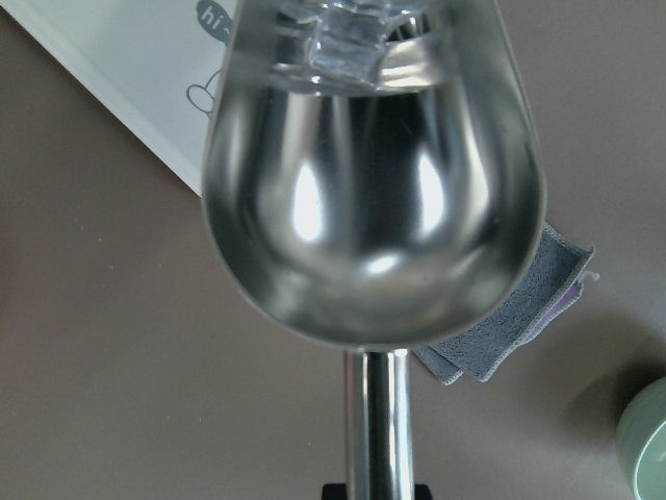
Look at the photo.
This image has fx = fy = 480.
The surface at <56, 179> is at a depth of 29.8 cm.
Depth comparison of the surface at <95, 290> and the surface at <455, 302>: the farther is the surface at <95, 290>.
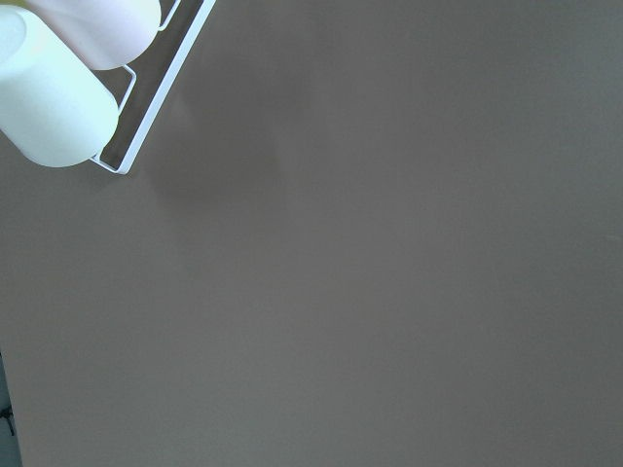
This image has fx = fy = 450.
The surface at <151, 295> is at a depth of 41.2 cm.
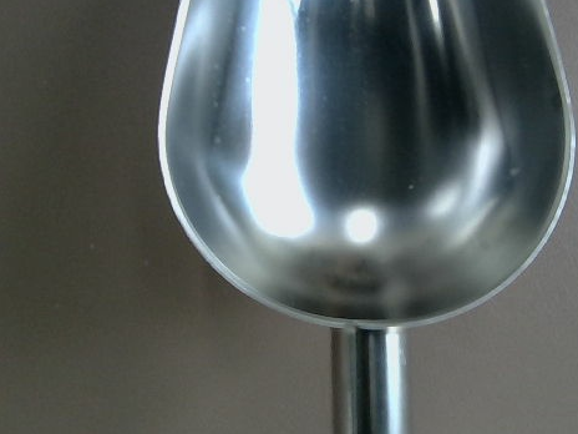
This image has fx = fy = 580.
The surface at <59, 182> is at a depth of 20.4 cm.
